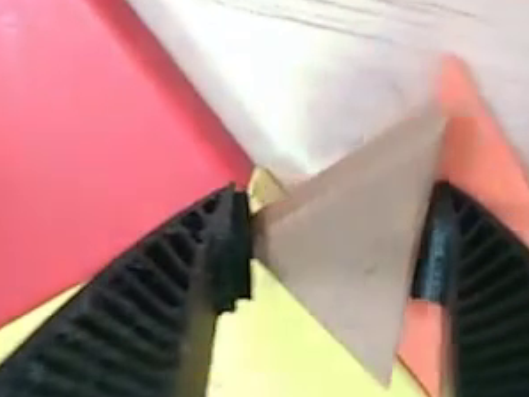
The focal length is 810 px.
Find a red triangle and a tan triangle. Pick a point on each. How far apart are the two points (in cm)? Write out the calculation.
Red triangle: pixel (80, 139), depth: about 13.9 cm
Tan triangle: pixel (338, 241), depth: about 12.7 cm
Difference in the image plane: about 4.7 cm
Depth difference = 13.9 - 12.7 = 1.2 cm
Straight-line distance = sqrt(difference in the image plane^2 + depth difference^2) = sqrt(4.7^2 + 1.2^2) = 4.9 cm
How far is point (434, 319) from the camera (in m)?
0.15
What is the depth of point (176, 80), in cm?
13.5
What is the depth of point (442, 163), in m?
0.14
